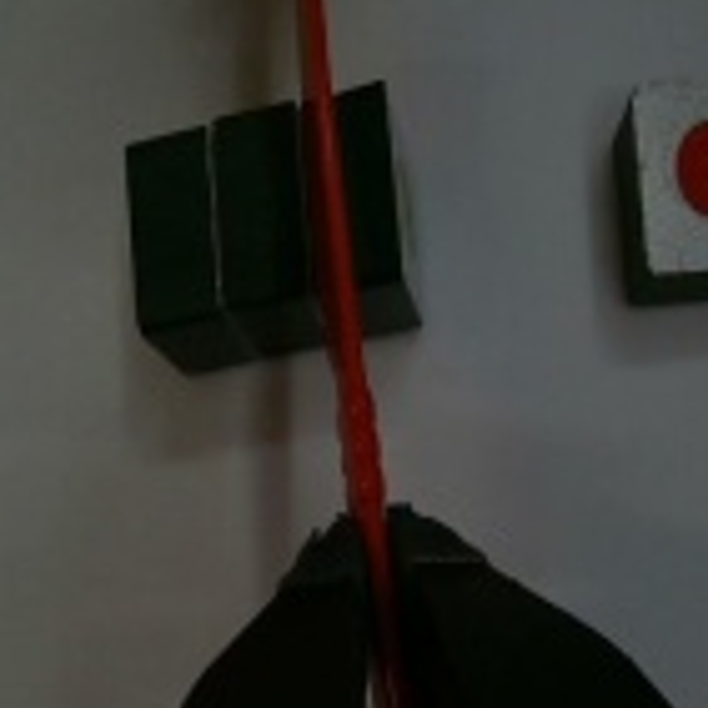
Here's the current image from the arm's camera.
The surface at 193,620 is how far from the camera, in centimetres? 20.5cm.
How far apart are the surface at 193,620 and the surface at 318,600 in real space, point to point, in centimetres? 11.5cm.
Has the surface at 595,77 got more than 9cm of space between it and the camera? Yes.
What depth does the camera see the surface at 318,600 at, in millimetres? 101mm.
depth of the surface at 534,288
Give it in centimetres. 21.3cm.
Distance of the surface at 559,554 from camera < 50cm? Yes.
